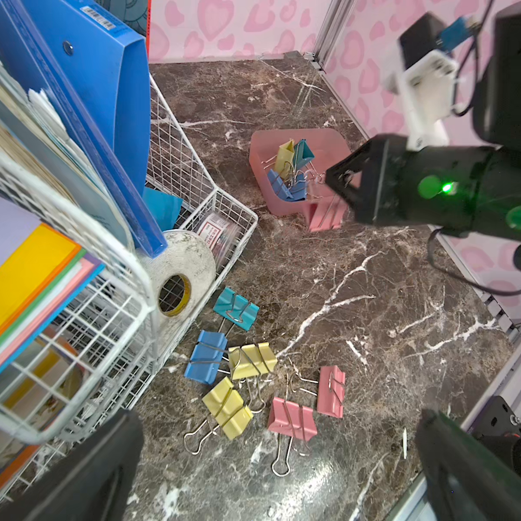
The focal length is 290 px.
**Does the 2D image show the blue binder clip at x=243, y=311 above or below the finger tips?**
above

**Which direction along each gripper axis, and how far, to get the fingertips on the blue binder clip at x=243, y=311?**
left: 4.1 cm, down: 11.7 cm, forward: 21.7 cm

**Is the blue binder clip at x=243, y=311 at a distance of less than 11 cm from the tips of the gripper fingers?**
no

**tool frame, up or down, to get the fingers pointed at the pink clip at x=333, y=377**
down

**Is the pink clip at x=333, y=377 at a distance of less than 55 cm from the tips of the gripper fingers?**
yes

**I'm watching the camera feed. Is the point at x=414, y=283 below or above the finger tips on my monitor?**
above

